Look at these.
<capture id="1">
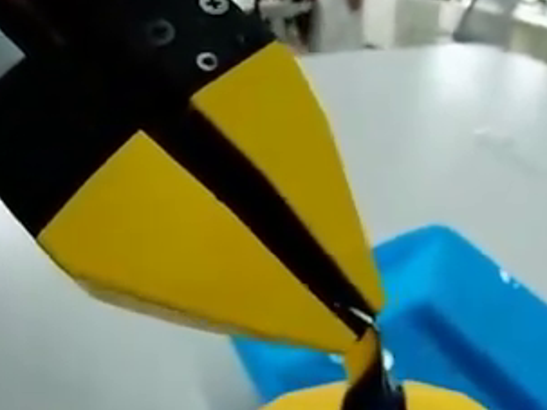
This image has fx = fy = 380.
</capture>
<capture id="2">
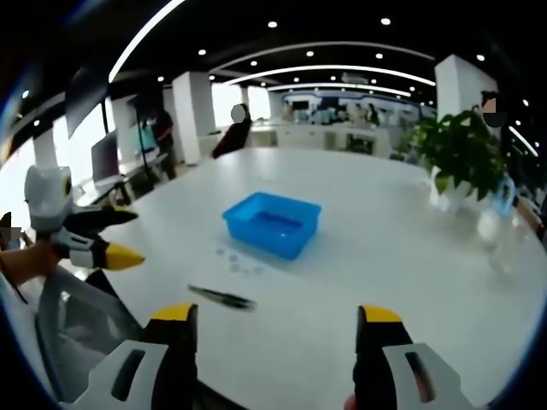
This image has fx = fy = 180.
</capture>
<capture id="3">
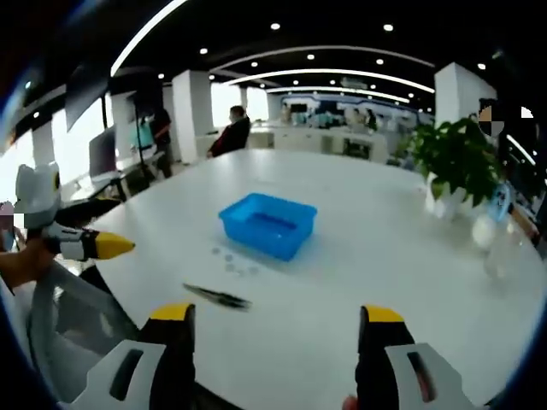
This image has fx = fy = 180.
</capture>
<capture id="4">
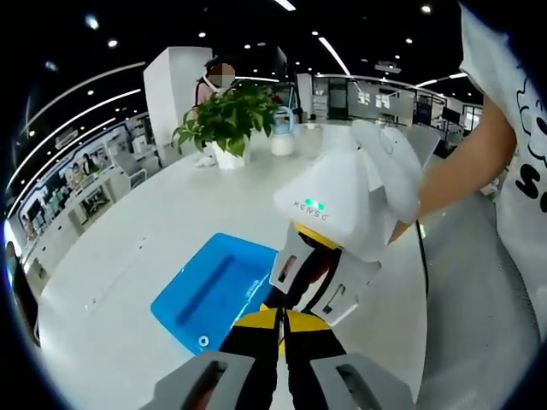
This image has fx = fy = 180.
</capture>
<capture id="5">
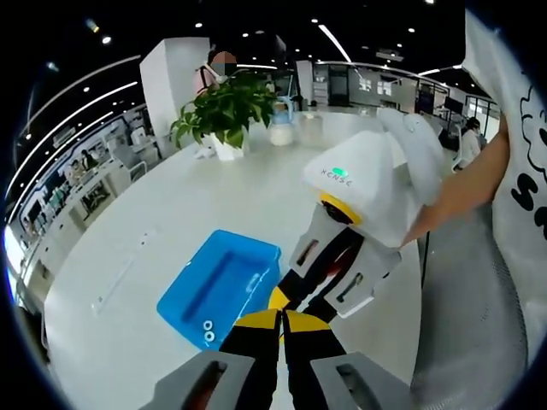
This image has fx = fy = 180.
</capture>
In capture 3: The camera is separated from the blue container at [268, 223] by 16.5 inches.
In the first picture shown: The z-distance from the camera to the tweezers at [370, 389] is 3.3 inches.
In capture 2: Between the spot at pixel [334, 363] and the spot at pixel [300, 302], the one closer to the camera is the spot at pixel [334, 363].
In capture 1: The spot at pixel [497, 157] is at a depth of 14.3 inches.
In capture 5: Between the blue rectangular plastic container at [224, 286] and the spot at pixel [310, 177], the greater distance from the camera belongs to the blue rectangular plastic container at [224, 286].
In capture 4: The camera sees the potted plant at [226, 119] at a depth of 18.4 inches.
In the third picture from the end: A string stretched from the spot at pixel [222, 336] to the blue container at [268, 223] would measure 10.7 inches.
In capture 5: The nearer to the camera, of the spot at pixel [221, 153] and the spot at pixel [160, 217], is the spot at pixel [160, 217].
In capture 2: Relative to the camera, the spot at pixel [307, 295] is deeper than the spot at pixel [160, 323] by 7.4 inches.
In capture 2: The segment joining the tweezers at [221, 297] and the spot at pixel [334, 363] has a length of 7.5 inches.
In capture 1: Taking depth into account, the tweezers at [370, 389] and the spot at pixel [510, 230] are 9.7 inches apart.
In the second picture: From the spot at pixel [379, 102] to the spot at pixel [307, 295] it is 209.6 inches.
